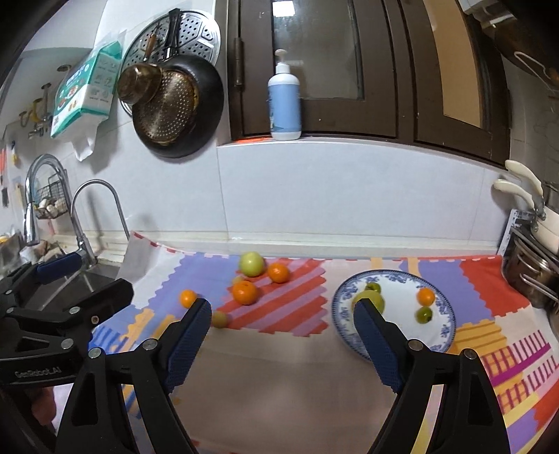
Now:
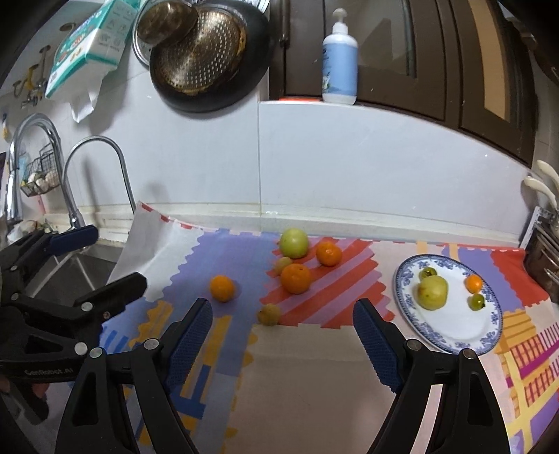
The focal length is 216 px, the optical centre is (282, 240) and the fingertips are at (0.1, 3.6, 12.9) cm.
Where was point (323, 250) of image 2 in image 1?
[272, 269]
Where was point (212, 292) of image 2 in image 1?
[181, 302]
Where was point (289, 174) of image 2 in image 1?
[247, 205]
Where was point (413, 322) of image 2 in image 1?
[341, 332]
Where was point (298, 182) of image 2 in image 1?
[255, 212]
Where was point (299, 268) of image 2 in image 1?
[245, 284]
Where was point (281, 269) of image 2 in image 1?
[233, 285]
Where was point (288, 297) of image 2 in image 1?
[238, 307]
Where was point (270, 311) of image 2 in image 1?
[218, 317]
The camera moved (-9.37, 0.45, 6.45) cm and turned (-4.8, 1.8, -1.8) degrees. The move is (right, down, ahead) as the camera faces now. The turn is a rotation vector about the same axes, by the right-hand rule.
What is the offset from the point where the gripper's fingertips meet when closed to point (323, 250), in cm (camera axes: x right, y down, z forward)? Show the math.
In image 1: (272, 269)
Lens distortion: small
With the camera's turn undone = (272, 269) rotated by (4.8, -1.8, 1.8) degrees = (265, 250)
Disparity in x = 265 - 323 = -58 px
Pixels from centre = 265 - 282 = -17 px
Depth = (focal length * move right - pixels from centre * move ahead) / disparity = (216 * (-9.37) - (-17) * 6.45) / (-58) = (-2023.92 - (-109.65)) / (-58) = -1914.27 / (-58) = 33.0 cm
Right of the camera = (x - centre x) * depth / focal length = (323 - 282) * 33.0 / 216 = 6.3 cm
Down from the camera = (y - centre y) * depth / focal length = (250 - 240) * 33.0 / 216 = 1.5 cm
Offset = (right, down, depth) - fingertips = (6.3, 1.5, 33.0) - (0.1, 3.6, 12.9) = (6.2, -2.1, 20.1) cm
Would closing now pinch that exact spot? no
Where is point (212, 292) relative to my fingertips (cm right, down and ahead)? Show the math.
In image 1: (181, 302)
Lens distortion: too large to triangulate
Depth ~ 26.2 cm
Right of the camera ~ -9.1 cm
Down from the camera ~ 6.8 cm
Offset = (right, down, depth) - fingertips = (-9.1, 6.8, 26.2) - (0.1, 3.6, 12.9) = (-9.2, 3.2, 13.3) cm
Would closing now pinch that exact spot? no
